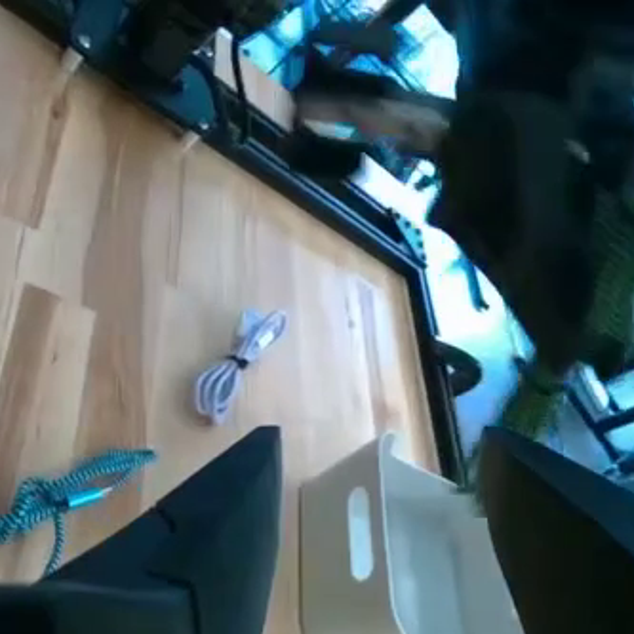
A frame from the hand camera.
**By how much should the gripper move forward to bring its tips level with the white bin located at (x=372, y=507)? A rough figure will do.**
9 inches

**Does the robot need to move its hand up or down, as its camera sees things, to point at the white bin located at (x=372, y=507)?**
Down

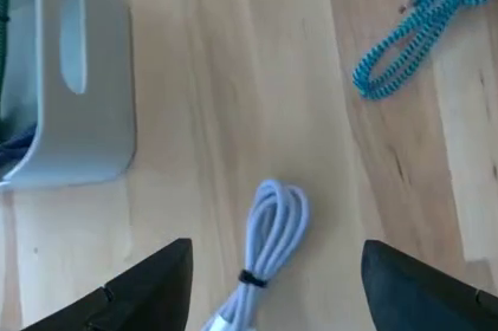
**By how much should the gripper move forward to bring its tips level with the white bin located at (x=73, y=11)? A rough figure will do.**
4 inches

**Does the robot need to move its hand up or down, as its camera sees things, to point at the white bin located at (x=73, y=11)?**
Up

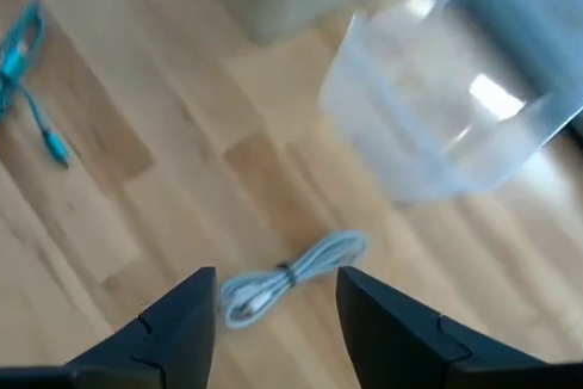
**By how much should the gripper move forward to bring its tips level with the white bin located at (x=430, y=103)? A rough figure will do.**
10 inches

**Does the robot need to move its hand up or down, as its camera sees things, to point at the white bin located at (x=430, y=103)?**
Up

